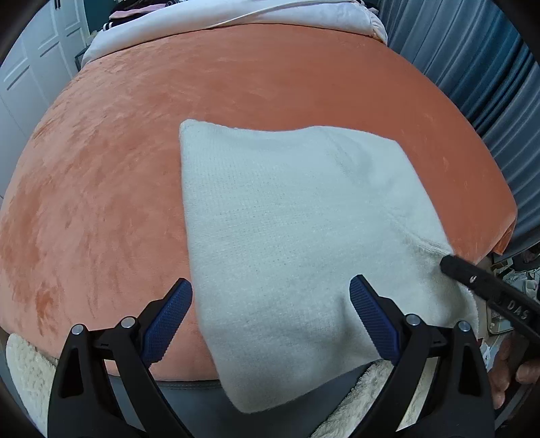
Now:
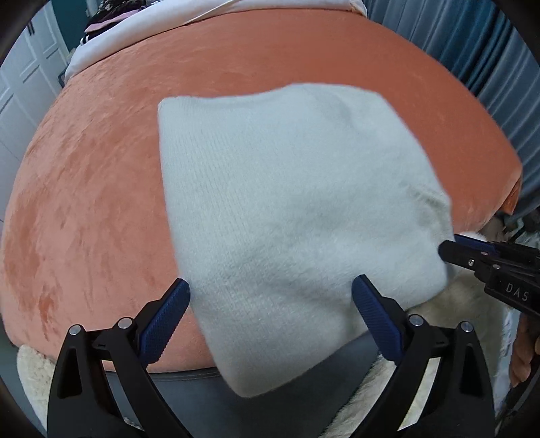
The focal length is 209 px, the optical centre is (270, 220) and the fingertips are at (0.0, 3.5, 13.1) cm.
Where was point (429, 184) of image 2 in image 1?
[429, 232]
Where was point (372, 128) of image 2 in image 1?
[385, 178]
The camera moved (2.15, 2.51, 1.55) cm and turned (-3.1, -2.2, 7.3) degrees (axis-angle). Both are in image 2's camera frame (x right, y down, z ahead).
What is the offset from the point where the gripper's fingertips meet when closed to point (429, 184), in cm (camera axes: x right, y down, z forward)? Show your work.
Match in image 1: (429, 232)
Lens distortion: too large to triangulate
Estimated depth ~ 14.9 cm
Right of the camera ~ 14.8 cm
Down from the camera ~ -3.3 cm
From the fingertips = (right, down, depth) - fingertips = (14.8, -3.3, 14.9) - (0.0, 3.5, 13.1) = (14.8, -6.8, 1.8) cm
Would closing now pinch that exact spot? no
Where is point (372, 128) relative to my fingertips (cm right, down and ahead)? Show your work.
Match in image 1: (385, 178)
Lens distortion: too large to triangulate
Estimated depth ~ 17.2 cm
Right of the camera ~ 10.1 cm
Down from the camera ~ -9.0 cm
From the fingertips = (right, down, depth) - fingertips = (10.1, -9.0, 17.2) - (0.0, 3.5, 13.1) = (10.1, -12.5, 4.1) cm
Would closing now pinch that exact spot? no
